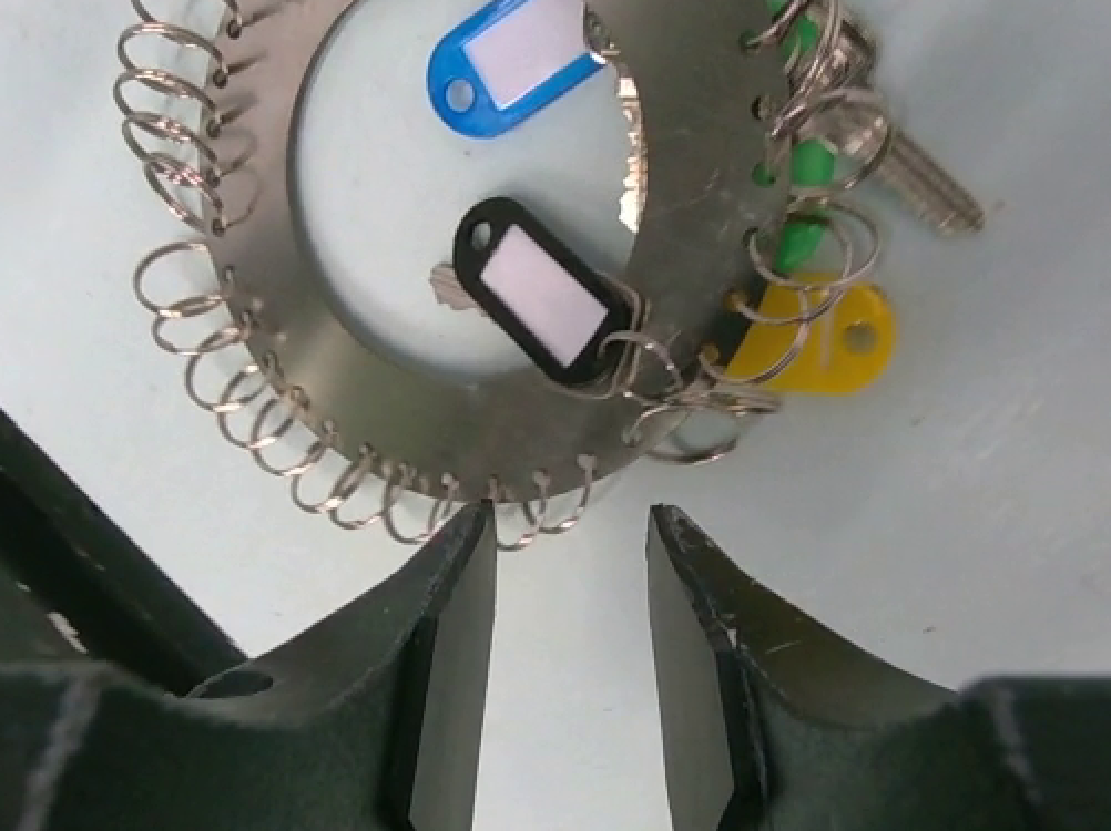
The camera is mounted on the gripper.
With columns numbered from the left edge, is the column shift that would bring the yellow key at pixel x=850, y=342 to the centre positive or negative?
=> Negative
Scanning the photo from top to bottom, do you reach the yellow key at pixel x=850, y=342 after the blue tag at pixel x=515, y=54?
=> Yes
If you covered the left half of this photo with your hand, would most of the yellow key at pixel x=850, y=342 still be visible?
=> Yes
